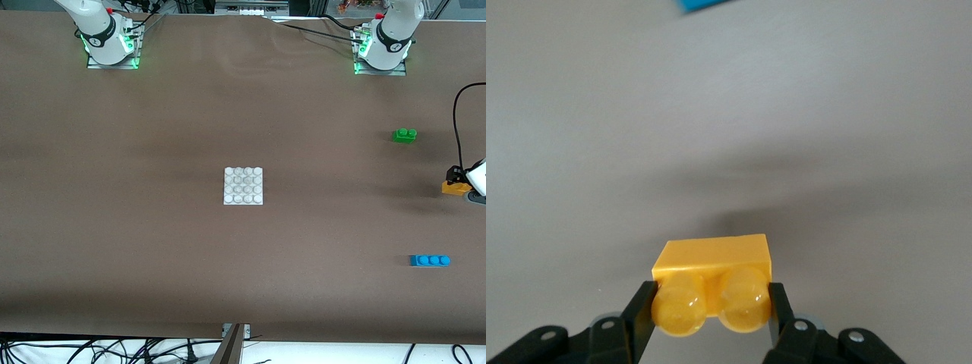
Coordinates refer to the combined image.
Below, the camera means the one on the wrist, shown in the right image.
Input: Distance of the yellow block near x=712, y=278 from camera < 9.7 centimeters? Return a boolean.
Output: False
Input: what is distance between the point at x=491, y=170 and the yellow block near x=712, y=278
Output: About 28.9 centimeters
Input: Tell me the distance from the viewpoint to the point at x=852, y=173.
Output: About 28.4 centimeters
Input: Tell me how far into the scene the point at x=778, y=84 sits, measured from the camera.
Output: About 26.8 centimeters
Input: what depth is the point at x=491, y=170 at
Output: About 30.4 centimeters
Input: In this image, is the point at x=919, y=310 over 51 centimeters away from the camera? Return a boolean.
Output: False
